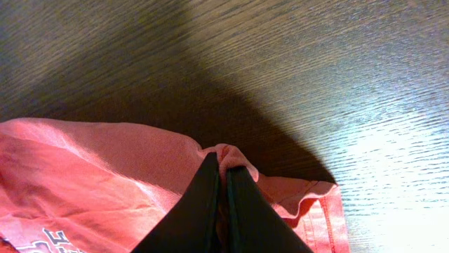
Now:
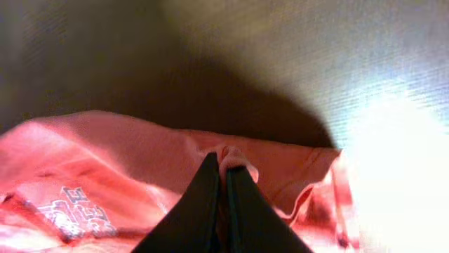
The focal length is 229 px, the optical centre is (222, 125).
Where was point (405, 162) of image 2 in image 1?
[406, 222]
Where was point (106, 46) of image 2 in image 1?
[91, 93]
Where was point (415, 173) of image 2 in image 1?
[418, 234]
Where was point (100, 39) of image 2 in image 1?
[85, 85]
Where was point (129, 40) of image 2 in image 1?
[115, 88]
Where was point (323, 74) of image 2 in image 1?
[318, 131]
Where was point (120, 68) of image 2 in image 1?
[105, 114]
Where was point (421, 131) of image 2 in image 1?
[423, 192]
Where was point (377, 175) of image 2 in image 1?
[377, 233]
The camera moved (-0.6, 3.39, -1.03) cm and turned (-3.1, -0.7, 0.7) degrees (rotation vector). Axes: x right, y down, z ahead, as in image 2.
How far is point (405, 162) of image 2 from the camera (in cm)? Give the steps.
Match in image 1: (406, 222)
Lens distortion: small
Corrected for the turn = (406, 222) rotated by (3.1, 0.7, -0.7) degrees = (408, 206)
Disparity in y = 206 − 162 = 44 px
Pixels from centre = 206 − 125 = 81 px
Depth = (focal length × move down − pixels from centre × move ahead) ÷ disparity = (229 × 3.39 − 81 × (-1.03)) ÷ 44 = (776.31 − (-83.43)) ÷ 44 = 859.74 ÷ 44 = 19.5 cm
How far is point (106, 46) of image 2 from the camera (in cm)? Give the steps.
Match in image 1: (91, 93)
Lens distortion: small
Corrected for the turn = (91, 93) rotated by (3.1, 0.7, -0.7) degrees = (93, 82)
Disparity in y = 82 − 46 = 36 px
Pixels from centre = 82 − 125 = -43 px
Depth = (focal length × move down − pixels from centre × move ahead) ÷ disparity = (229 × 3.39 − (-43) × (-1.03)) ÷ 36 = (776.31 − 44.29) ÷ 36 = 732.02 ÷ 36 = 20.3 cm
